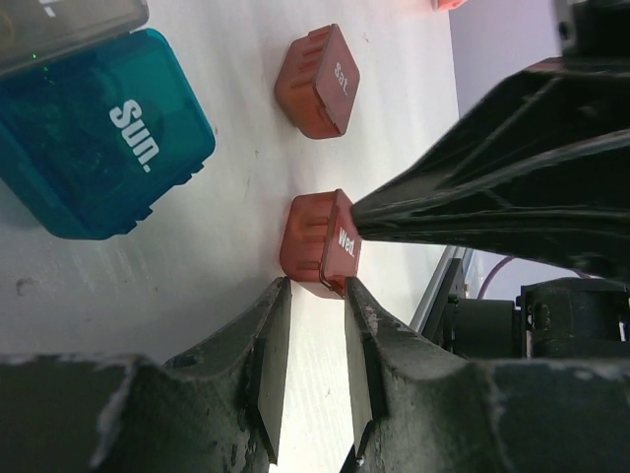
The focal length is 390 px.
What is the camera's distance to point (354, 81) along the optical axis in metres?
0.163

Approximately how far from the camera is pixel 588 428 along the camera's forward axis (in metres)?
0.030

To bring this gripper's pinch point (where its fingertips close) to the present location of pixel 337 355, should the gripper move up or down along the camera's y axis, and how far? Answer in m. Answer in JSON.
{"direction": "down", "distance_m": 0.040}

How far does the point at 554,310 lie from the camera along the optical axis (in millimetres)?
303

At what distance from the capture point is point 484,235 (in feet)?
0.377

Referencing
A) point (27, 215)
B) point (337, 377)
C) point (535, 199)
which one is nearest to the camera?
point (27, 215)

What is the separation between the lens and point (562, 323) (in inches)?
11.63

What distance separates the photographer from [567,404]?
1.24 inches

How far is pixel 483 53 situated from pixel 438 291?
14.43 inches

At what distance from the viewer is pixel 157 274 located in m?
0.103

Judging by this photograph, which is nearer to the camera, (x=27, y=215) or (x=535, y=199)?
(x=27, y=215)

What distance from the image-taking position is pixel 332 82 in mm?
147

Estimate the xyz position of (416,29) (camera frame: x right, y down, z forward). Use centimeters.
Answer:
(8.7, -18.7, 34.6)

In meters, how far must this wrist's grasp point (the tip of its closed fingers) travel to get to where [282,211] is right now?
0.032

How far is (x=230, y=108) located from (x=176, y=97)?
0.049 meters

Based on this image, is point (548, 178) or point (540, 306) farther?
point (540, 306)

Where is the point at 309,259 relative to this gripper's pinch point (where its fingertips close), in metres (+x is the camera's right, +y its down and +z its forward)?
(-0.002, -0.011, -0.009)

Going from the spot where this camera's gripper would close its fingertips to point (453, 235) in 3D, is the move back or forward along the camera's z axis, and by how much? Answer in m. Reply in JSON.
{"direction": "back", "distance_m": 0.027}

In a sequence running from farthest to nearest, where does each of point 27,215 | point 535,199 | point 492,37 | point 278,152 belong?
point 492,37 > point 278,152 > point 535,199 > point 27,215

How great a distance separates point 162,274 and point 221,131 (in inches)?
2.00

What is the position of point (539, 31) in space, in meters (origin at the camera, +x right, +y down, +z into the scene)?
(0.288, -0.269, 0.499)

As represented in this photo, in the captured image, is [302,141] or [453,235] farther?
[302,141]

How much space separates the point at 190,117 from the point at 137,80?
0.014 m

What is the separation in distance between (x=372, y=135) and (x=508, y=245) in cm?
14.8

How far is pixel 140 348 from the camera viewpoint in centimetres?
9.8

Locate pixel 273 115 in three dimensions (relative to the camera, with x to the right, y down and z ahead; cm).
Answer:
(-1.9, -4.7, 15.1)
